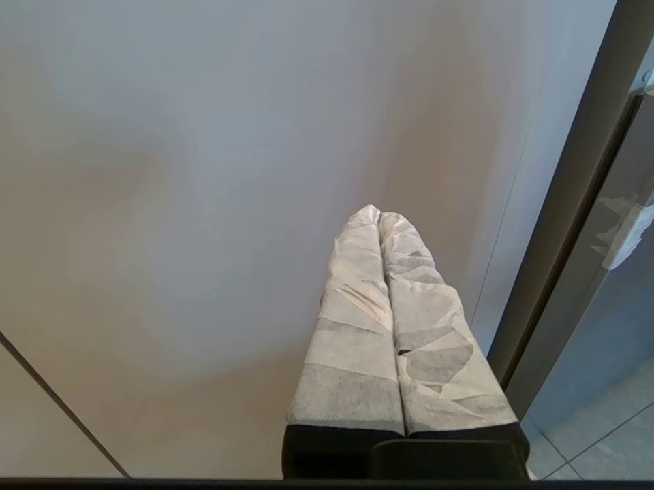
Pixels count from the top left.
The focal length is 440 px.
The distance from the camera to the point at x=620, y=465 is 0.869 meters.
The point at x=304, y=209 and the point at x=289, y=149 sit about 0.054 meters from each other.
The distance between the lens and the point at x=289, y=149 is 0.312 meters.
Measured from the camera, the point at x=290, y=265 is 0.369 meters away.
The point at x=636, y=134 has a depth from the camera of 0.409 meters.
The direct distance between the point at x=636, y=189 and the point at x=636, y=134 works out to 0.054 meters.
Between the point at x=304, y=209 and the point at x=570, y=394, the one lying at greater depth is the point at x=570, y=394.
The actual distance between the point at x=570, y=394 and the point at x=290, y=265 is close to 0.748 meters.
